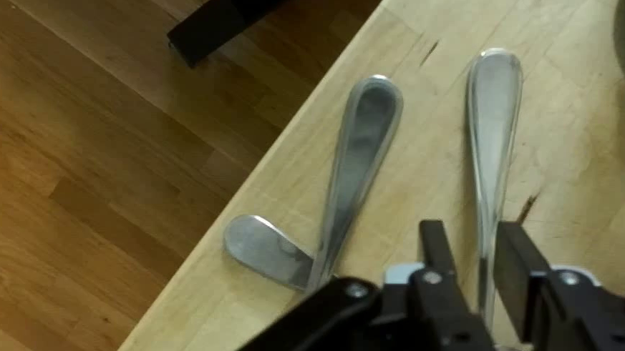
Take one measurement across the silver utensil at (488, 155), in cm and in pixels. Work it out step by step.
Real size ~ 10.1 cm
Endpoints: (478, 282), (497, 49)
Apparent size = sqrt((497 - 478)**2 + (282 - 49)**2) = 234 px
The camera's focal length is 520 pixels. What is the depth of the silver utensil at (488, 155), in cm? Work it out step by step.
Depth = focal length * real size / apparent size = 520 * 10.1 / 234 = 22.4 cm
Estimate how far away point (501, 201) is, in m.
0.23
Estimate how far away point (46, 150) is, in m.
1.08
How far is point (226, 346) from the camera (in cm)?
22.3
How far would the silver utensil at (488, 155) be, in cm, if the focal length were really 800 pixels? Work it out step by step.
Depth = focal length * real size / apparent size = 800 * 10.1 / 234 = 34.5 cm
